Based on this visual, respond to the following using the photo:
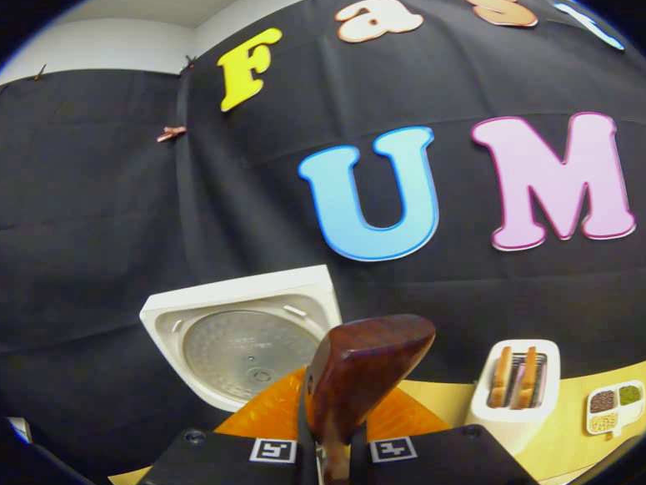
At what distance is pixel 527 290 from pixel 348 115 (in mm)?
613

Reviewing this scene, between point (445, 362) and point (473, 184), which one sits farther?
point (445, 362)

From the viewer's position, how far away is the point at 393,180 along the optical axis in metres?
0.572

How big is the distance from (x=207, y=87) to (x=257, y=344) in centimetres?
100.4

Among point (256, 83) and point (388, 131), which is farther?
point (256, 83)

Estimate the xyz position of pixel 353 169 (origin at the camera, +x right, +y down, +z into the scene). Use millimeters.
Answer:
(72, -193, 603)

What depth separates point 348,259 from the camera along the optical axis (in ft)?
2.138

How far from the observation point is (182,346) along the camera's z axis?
0.853 feet

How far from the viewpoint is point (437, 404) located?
445 mm

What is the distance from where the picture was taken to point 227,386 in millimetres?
296

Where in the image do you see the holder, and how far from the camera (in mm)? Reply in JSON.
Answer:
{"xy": [515, 388], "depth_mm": 233}

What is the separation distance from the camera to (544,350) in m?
0.288

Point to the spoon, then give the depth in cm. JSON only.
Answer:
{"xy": [361, 376], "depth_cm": 6.2}

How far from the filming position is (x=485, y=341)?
0.499m

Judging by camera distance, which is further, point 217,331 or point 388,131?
point 388,131

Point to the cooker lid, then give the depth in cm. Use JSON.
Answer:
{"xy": [245, 342], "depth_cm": 27.9}

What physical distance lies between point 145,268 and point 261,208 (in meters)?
0.559

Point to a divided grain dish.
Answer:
(615, 409)

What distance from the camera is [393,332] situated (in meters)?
0.069

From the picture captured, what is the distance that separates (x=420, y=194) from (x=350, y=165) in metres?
0.180

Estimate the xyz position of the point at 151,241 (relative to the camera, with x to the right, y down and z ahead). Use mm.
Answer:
(-630, -7, 834)
